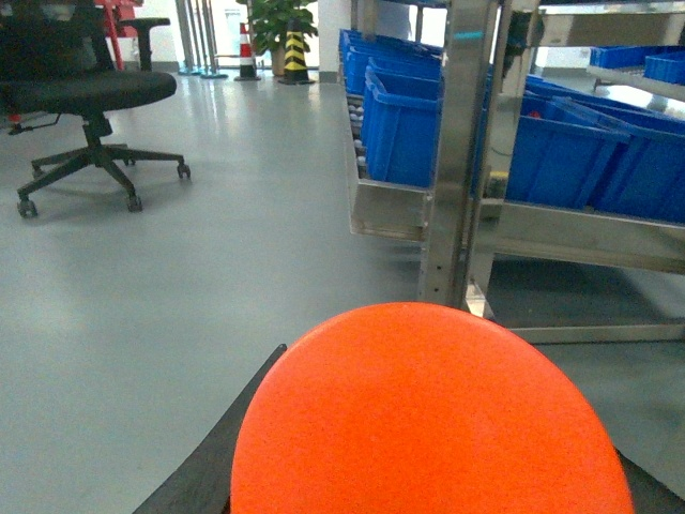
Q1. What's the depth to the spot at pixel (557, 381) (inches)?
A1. around 2.9 inches

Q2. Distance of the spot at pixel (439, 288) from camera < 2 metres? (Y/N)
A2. Y

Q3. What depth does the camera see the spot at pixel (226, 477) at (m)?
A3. around 0.073 metres

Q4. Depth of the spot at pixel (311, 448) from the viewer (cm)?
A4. around 6.7 centimetres

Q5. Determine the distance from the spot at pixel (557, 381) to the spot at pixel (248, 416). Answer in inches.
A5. around 2.1 inches

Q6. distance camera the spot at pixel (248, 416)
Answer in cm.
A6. around 7.4 centimetres

